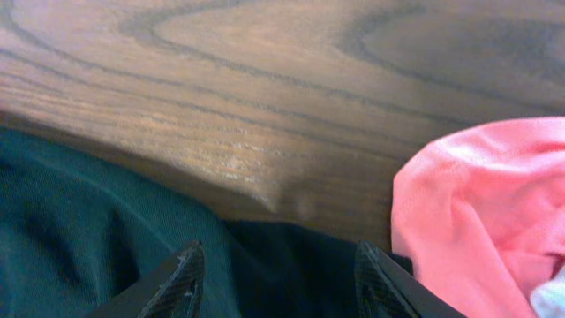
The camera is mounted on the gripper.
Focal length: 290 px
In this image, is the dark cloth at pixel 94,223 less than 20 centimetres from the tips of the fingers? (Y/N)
Y
